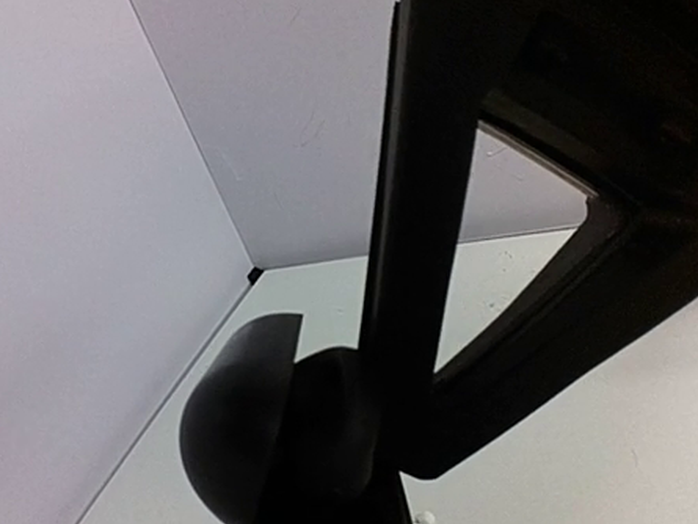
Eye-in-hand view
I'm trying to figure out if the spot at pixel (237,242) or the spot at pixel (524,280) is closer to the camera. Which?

The spot at pixel (524,280) is closest.

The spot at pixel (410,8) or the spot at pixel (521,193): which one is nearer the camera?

The spot at pixel (410,8) is closer.

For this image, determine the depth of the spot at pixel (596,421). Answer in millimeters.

The camera is 412 mm from the spot at pixel (596,421).

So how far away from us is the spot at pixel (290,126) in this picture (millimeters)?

Close to 785 mm.

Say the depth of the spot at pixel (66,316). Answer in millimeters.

It's roughly 578 mm from the lens.

